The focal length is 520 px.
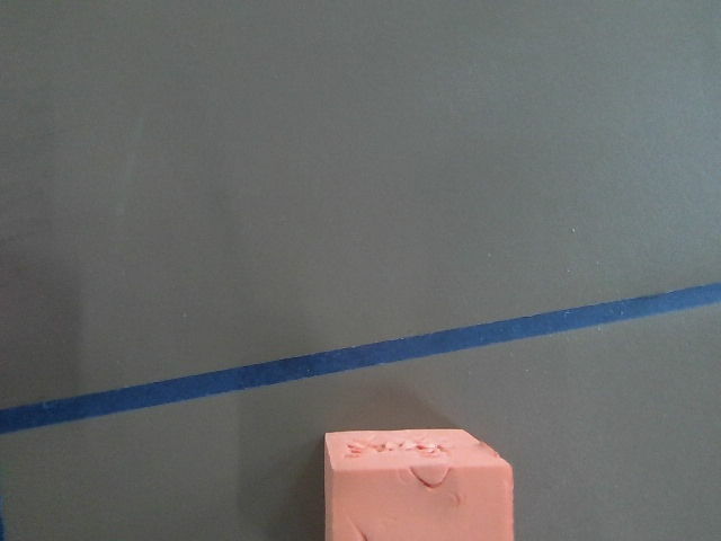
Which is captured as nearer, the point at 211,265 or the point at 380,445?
the point at 380,445

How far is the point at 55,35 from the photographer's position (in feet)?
0.749

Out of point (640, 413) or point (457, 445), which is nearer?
point (457, 445)

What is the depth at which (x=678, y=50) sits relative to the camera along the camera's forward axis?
263mm

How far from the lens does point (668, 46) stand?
26.3 cm

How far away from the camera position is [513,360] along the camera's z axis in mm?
239

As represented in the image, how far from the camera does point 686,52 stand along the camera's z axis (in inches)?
10.38

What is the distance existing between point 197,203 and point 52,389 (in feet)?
0.319

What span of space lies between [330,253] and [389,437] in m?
0.083

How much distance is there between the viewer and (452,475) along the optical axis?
0.174m

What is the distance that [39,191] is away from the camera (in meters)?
0.222

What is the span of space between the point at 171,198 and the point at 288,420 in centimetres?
10.9

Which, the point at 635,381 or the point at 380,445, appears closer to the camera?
the point at 380,445

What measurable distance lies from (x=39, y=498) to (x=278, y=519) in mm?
96

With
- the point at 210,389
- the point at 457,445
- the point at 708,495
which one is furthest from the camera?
the point at 708,495

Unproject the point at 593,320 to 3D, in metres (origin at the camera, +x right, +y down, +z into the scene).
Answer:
(0.109, 0.022, 0.245)

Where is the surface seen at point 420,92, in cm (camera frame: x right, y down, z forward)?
(2.8, -8.5, 24.5)

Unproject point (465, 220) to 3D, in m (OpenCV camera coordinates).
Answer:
(0.048, -0.025, 0.243)

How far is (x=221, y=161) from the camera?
23.2cm

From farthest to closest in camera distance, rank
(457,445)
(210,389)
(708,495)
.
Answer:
(708,495)
(210,389)
(457,445)

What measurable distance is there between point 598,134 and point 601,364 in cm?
11.0

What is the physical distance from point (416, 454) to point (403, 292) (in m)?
0.074

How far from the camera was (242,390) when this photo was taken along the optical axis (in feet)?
0.735
